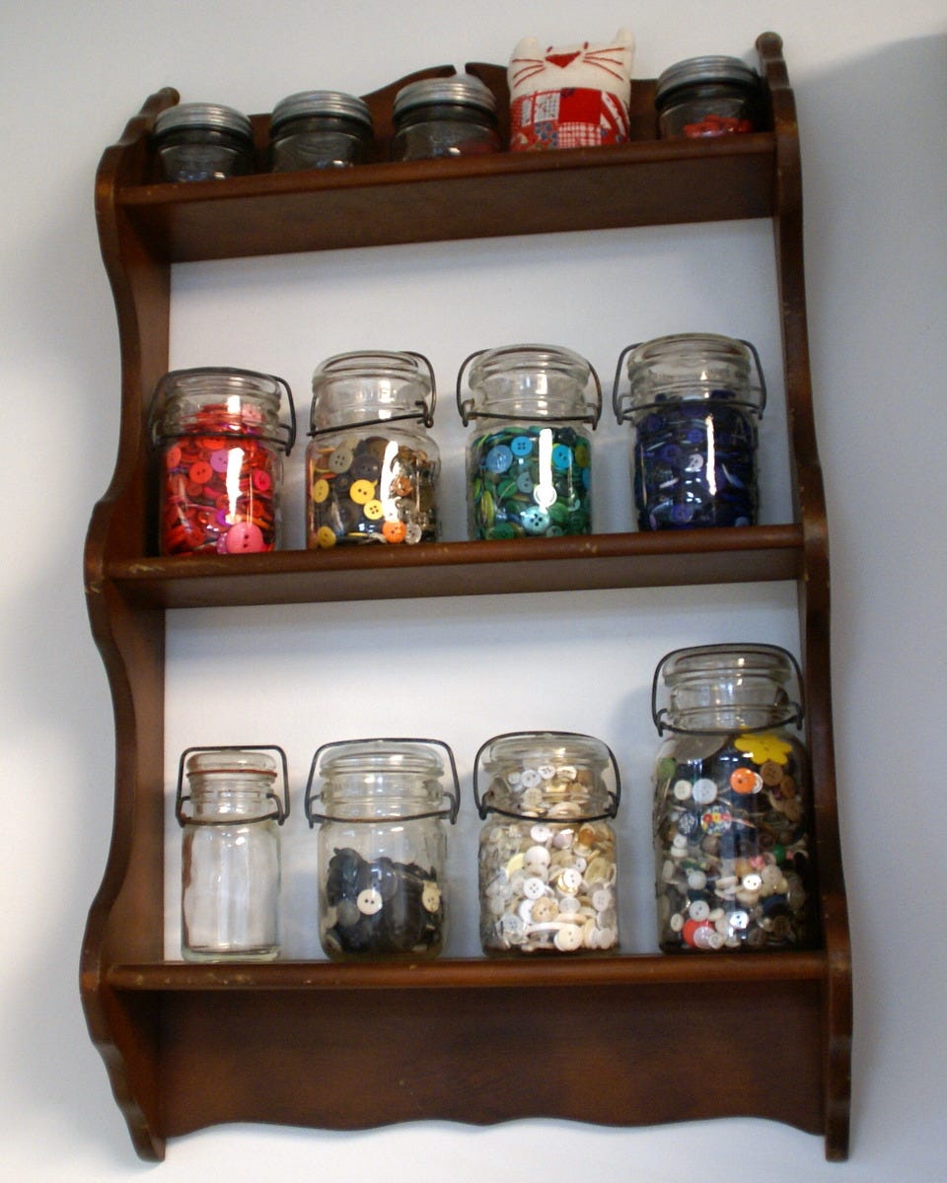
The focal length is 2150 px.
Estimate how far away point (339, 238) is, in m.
1.449
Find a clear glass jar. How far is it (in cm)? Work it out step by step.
Pixel: (732, 803)
Edges: (724, 645), (739, 947)
Span in the image = sqrt((739 - 724)^2 + (947 - 645)^2) = 302 px
Real span ≈ 18.0 cm
Depth = focal length * real span / span in the image = 2150 * 18.0 / 302 = 128.1 cm
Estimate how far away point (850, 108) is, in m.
1.440
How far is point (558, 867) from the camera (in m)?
1.268
